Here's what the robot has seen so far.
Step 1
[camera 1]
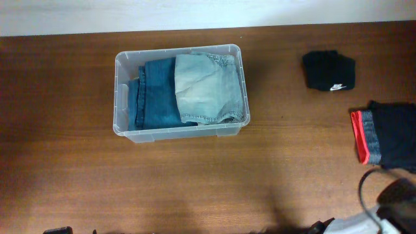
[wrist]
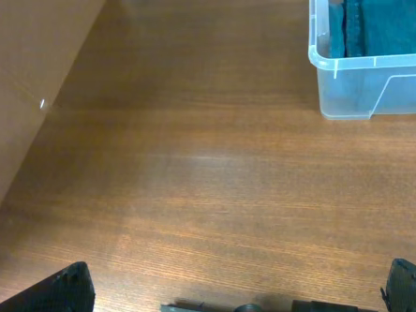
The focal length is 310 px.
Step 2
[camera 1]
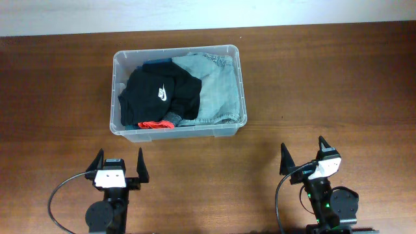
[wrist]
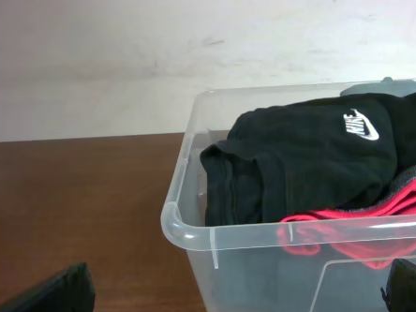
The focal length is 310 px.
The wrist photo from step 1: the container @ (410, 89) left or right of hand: Right
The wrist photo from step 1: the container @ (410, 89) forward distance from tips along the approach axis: 308 millimetres
